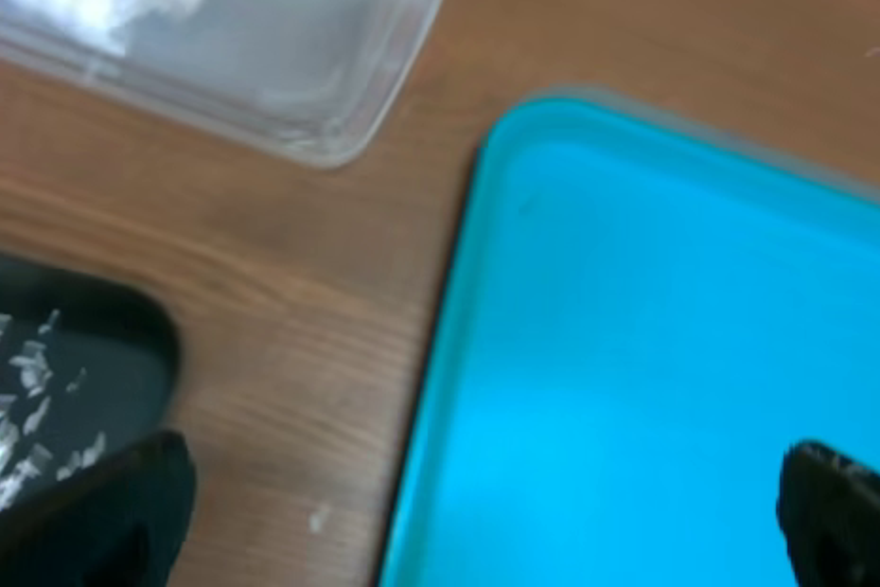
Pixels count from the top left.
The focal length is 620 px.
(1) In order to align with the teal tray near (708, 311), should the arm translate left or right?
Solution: Right
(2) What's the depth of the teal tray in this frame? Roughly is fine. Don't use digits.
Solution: Twenty-nine centimetres
